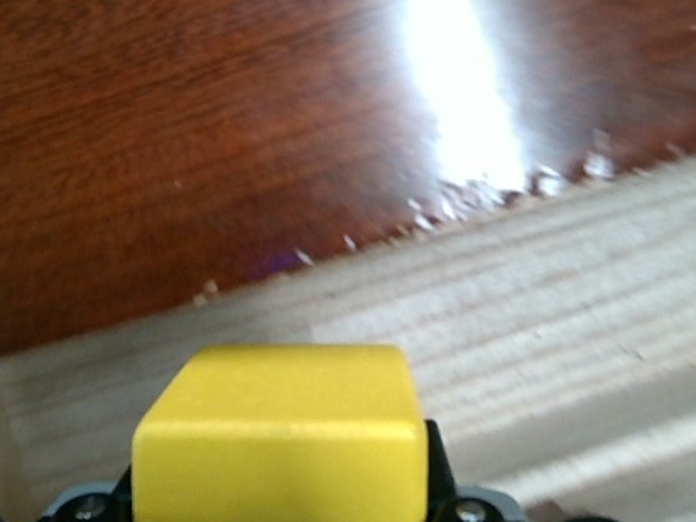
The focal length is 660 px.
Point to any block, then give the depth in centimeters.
x=274, y=475, 11.4 centimeters
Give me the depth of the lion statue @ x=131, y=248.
not visible
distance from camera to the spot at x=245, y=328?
23.3 centimeters
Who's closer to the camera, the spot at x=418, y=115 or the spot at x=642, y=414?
the spot at x=418, y=115
